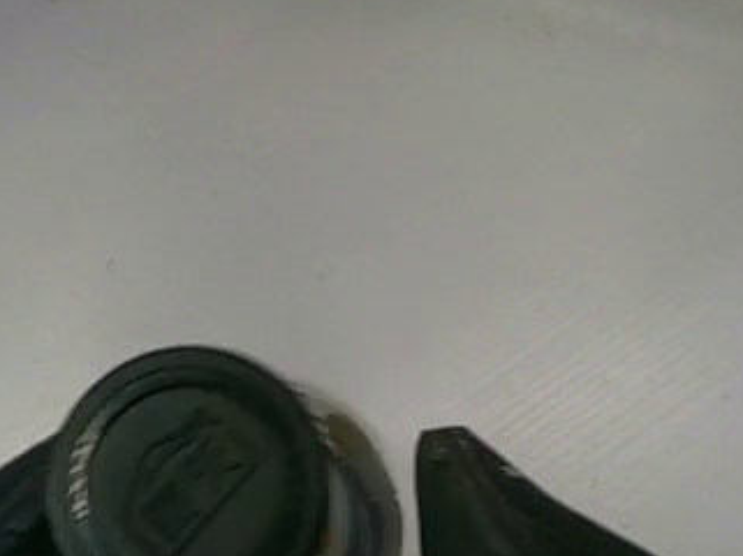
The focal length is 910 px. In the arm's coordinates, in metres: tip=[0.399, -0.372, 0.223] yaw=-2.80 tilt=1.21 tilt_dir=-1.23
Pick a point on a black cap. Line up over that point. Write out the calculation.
Black cap: at (190, 487)
Spot straight below the gripper: (266, 442)
Offset right in the image ≈ -0.008 m
Offset up in the image ≈ -0.016 m
Image right, in the arm's axes = (cos(yaw), sin(yaw)) = (cos(-2.80), sin(-2.80)) = (-0.942, -0.335)
Image up, in the arm's axes = (-sin(yaw), cos(yaw)) = (0.335, -0.942)
Move = offset right × image right + offset up × image up = -0.008 × (-0.942, -0.335) + (-0.016) × (0.335, -0.942) = (0.002, 0.018) m
New position = tip + move = (0.399, -0.372) + (0.002, 0.018) = (0.401, -0.354) m
Length of the move = √(0.002² + 0.018²) = 0.018 m
Lined up to begin with (within 0.02 m)? 0.018 < 0.02, so yes
